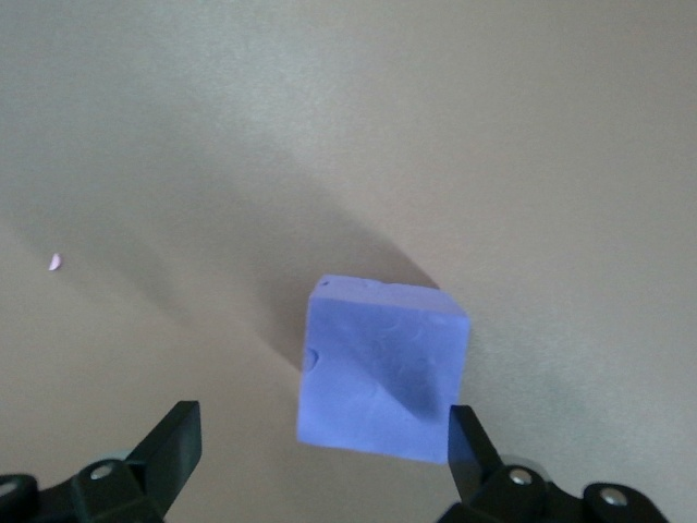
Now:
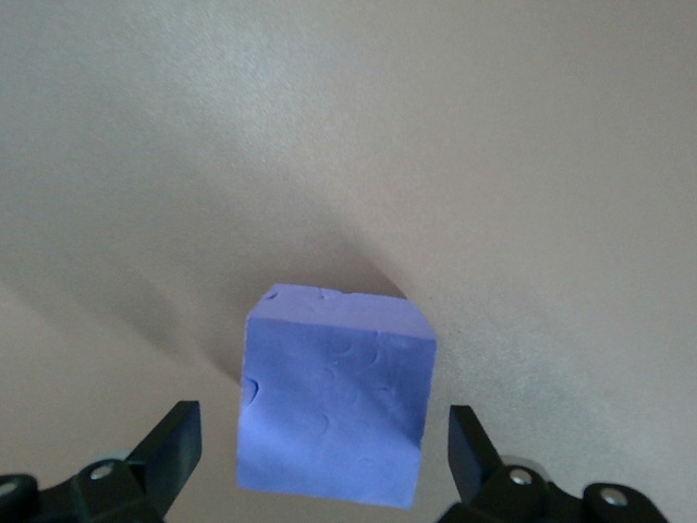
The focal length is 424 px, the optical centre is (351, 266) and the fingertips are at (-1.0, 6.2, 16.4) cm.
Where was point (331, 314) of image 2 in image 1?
[378, 297]
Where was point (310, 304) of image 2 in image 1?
[358, 290]
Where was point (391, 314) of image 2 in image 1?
[428, 299]
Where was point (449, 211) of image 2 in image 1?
[477, 212]
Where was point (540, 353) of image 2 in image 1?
[560, 340]
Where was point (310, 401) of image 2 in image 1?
[362, 369]
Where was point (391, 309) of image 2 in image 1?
[427, 296]
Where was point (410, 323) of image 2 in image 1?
[445, 306]
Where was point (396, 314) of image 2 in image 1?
[433, 300]
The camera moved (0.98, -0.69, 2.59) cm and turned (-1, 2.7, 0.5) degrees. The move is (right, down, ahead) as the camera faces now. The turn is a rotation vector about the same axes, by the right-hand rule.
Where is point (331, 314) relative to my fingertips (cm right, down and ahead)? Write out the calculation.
Match in image 1: (378, 297)
Lens distortion: small
With the camera's turn undone = (378, 297) rotated by (1, -2.7, -0.5) degrees = (358, 289)
Shift in x = 358 - 331 = 27 px
Pixels from centre = 358 - 351 = 7 px
Depth = (focal length * move right - pixels from centre * move ahead) / shift = (424 * 0.98 - 7 * 2.59) / 27 = (415.52 - 18.13) / 27 = 397.39 / 27 = 14.7 cm
Right of the camera = (x - centre x) * depth / focal length = (331 - 351) * 14.7 / 424 = -0.7 cm
Down from the camera = (y - centre y) * depth / focal length = (314 - 266) * 14.7 / 424 = 1.7 cm
From the fingertips = (right, down, depth) - fingertips = (-0.7, 1.7, 14.7) - (-1.0, 6.2, 16.4) = (0.3, -4.5, -1.7) cm
Is that point where the fingertips would close? no
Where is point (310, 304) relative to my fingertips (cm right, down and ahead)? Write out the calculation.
Match in image 1: (358, 290)
Lens distortion: small
With the camera's turn undone = (358, 290) rotated by (1, -2.7, -0.5) degrees = (338, 283)
Shift in x = 338 - 310 = 28 px
Pixels from centre = 338 - 351 = -13 px
Depth = (focal length * move right - pixels from centre * move ahead) / shift = (424 * 0.98 - (-13) * 2.59) / 28 = (415.52 - (-33.67)) / 28 = 449.19 / 28 = 16.0 cm
Right of the camera = (x - centre x) * depth / focal length = (310 - 351) * 16.0 / 424 = -1.5 cm
Down from the camera = (y - centre y) * depth / focal length = (304 - 266) * 16.0 / 424 = 1.4 cm
From the fingertips = (right, down, depth) - fingertips = (-1.5, 1.4, 16.0) - (-1.0, 6.2, 16.4) = (-0.5, -4.8, -0.4) cm
Is that point where the fingertips would close? no
